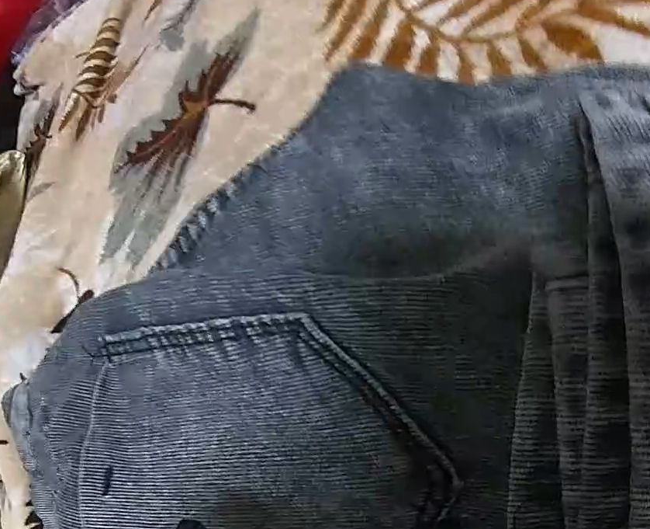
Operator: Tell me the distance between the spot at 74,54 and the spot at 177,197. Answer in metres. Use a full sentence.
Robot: The spot at 74,54 and the spot at 177,197 sit about 0.372 m from each other.
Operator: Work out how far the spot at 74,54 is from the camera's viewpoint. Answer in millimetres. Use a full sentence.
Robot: The z-distance from the camera to the spot at 74,54 is 455 mm.
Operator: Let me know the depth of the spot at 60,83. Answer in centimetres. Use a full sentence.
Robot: The z-distance from the camera to the spot at 60,83 is 47.0 cm.
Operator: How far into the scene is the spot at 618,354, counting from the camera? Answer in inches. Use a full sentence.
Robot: The depth of the spot at 618,354 is 3.0 in.
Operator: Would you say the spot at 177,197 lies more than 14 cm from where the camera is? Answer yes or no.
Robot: Yes.
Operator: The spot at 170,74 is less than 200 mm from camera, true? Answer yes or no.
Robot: No.
